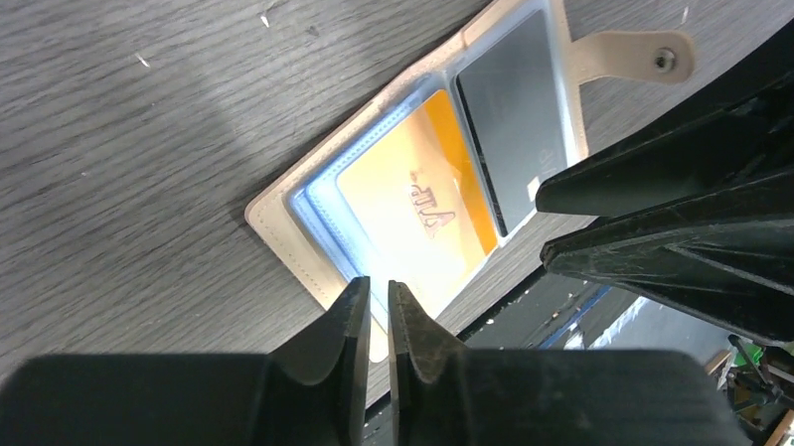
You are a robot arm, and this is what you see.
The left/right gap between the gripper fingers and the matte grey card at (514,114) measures six centimetres right.
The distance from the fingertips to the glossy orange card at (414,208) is four centimetres.
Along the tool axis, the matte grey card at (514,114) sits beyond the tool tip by seven centimetres.
